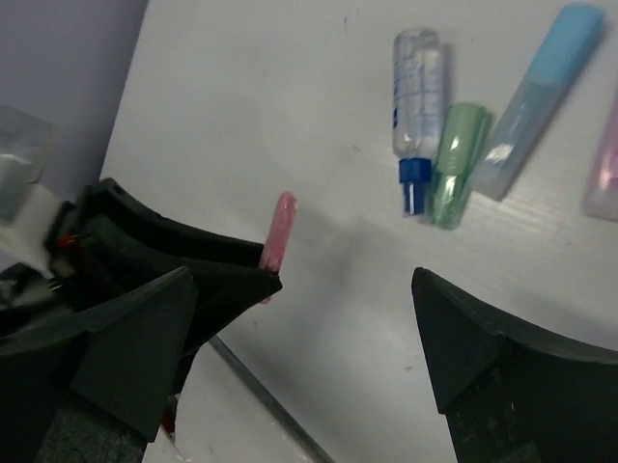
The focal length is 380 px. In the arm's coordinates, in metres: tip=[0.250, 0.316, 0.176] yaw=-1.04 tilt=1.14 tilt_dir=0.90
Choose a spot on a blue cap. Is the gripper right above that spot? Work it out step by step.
Blue cap: at (570, 42)
Where the gripper would land: (444, 280)
Error right in the picture ≈ 0.087 m
Error up in the picture ≈ 0.137 m
Picture right, in the arm's axes = (cos(yaw), sin(yaw)) = (cos(-1.04), sin(-1.04)) = (0.506, -0.862)
Picture up, in the arm's axes = (-sin(yaw), cos(yaw)) = (0.862, 0.506)
Move = error right × picture right + error up × picture up = 0.087 × (0.506, -0.862) + 0.137 × (0.862, 0.506) = (0.162, -0.006) m
Target = tip + move = (0.250, 0.316) + (0.162, -0.006) = (0.412, 0.310) m
Length of the move = √(0.162² + (-0.006)²) = 0.162 m
Lined up (within 0.02 m)? 0.162 ≥ 0.02, so no
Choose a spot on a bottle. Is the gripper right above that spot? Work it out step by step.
Bottle: at (417, 50)
Where the gripper would land: (444, 280)
Error right in the picture ≈ -0.002 m
Error up in the picture ≈ 0.162 m
Picture right, in the arm's axes = (cos(yaw), sin(yaw)) = (cos(-1.04), sin(-1.04)) = (0.506, -0.862)
Picture up, in the arm's axes = (-sin(yaw), cos(yaw)) = (0.862, 0.506)
Move = error right × picture right + error up × picture up = -0.002 × (0.506, -0.862) + 0.162 × (0.862, 0.506) = (0.139, 0.084) m
Target = tip + move = (0.250, 0.316) + (0.139, 0.084) = (0.389, 0.400) m
Length of the move = √(0.139² + 0.084²) = 0.162 m
Lined up (within 0.02 m)? 0.162 ≥ 0.02, so no
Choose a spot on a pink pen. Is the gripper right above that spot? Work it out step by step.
Pink pen: at (273, 253)
Where the gripper would land: (444, 280)
Error right in the picture ≈ -0.086 m
Error up in the picture ≈ 0.018 m
Picture right, in the arm's axes = (cos(yaw), sin(yaw)) = (cos(-1.04), sin(-1.04)) = (0.506, -0.862)
Picture up, in the arm's axes = (-sin(yaw), cos(yaw)) = (0.862, 0.506)
Move = error right × picture right + error up × picture up = -0.086 × (0.506, -0.862) + 0.018 × (0.862, 0.506) = (-0.028, 0.083) m
Target = tip + move = (0.250, 0.316) + (-0.028, 0.083) = (0.222, 0.399) m
Length of the move = √((-0.028)² + 0.083²) = 0.088 m
Lined up (within 0.02 m)? 0.088 ≥ 0.02, so no
